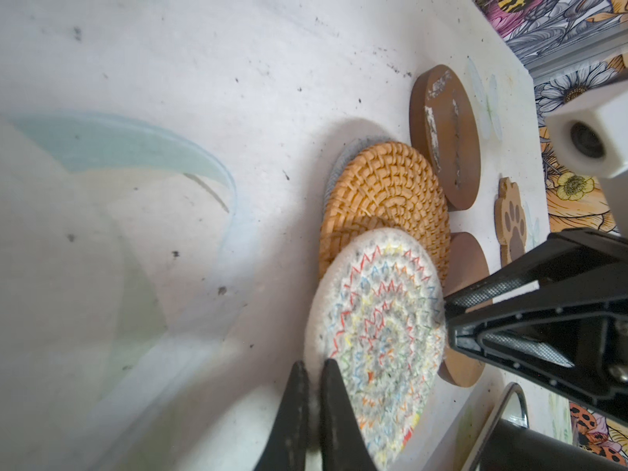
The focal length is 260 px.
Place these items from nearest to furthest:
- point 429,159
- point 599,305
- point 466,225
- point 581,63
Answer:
point 599,305 → point 429,159 → point 466,225 → point 581,63

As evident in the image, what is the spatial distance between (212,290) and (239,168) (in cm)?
4.2

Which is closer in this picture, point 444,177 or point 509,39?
point 444,177

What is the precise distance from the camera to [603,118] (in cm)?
10.9

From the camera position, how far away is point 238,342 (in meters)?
0.10

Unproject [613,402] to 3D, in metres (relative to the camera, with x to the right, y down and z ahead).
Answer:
(0.134, 0.070, 0.120)

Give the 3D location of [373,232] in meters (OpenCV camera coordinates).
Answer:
(0.027, -0.002, 0.121)

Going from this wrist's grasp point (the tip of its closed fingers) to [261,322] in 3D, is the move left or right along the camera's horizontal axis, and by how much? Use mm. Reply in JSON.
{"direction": "left", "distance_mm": 20}

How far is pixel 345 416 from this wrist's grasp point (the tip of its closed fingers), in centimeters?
2.8

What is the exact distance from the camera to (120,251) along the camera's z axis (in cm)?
7.5

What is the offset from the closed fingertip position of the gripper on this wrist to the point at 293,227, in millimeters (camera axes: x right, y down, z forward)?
(-9, -51, 18)

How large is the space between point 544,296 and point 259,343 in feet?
0.42

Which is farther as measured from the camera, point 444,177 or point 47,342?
point 444,177

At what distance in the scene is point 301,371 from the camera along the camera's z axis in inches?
3.43

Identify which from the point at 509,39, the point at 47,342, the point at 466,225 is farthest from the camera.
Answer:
the point at 509,39

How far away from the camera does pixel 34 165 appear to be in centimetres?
6.5

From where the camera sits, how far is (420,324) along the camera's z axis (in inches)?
5.50

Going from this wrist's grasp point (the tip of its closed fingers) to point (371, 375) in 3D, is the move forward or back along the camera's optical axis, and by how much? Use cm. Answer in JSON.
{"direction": "forward", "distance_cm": 1.9}

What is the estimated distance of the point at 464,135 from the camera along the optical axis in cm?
22.5

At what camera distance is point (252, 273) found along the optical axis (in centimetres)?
10.1

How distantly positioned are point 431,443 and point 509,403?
12.6 centimetres

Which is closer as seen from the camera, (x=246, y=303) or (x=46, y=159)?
(x=46, y=159)

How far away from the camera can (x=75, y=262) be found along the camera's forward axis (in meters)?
0.07

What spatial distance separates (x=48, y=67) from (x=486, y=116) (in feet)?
1.22

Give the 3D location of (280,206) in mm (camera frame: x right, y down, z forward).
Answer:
(-14, -11, 110)

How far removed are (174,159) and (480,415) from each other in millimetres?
299

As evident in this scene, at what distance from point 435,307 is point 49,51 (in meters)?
0.18
